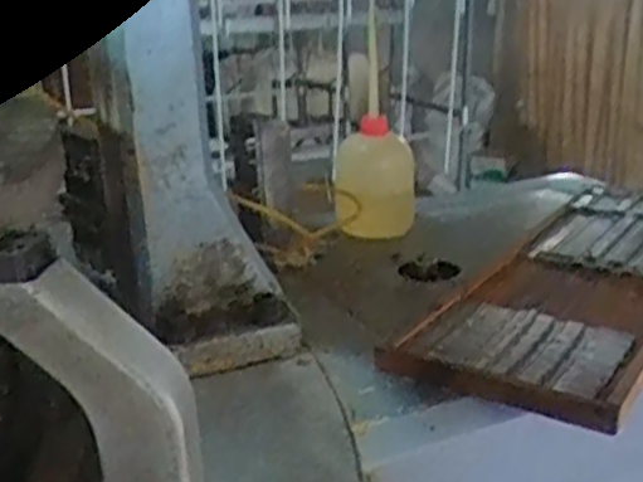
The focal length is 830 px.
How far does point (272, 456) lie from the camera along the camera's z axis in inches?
19.38

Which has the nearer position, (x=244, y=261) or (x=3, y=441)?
(x=3, y=441)

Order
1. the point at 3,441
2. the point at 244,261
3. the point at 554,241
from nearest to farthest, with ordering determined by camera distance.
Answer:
the point at 3,441 < the point at 244,261 < the point at 554,241

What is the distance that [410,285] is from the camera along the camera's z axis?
74.5 cm

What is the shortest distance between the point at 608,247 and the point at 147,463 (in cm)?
52.3

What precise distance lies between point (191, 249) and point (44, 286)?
271 mm

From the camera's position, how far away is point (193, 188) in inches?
23.85

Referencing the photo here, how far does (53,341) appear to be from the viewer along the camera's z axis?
35.0 centimetres

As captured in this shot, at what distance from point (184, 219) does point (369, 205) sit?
295mm

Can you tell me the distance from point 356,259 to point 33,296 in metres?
0.496

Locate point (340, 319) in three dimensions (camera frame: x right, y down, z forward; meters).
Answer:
(0.015, 0.064, 0.674)

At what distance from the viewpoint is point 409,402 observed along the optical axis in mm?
546

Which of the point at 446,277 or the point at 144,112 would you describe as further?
the point at 446,277

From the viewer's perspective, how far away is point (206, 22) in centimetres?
271.8

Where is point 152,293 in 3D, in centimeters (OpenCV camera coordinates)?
(-12.5, 3.9, 61.2)

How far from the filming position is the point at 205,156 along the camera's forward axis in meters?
0.603

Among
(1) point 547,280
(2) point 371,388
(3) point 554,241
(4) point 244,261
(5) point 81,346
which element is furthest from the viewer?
(3) point 554,241

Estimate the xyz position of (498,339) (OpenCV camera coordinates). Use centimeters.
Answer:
(13.1, 7.3, 60.8)

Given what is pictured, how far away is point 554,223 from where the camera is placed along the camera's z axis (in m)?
0.878

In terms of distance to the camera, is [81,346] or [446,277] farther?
[446,277]

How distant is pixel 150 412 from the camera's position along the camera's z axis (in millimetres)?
359

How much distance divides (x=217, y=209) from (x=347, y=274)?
0.648ft

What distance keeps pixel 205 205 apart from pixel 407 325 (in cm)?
18.0
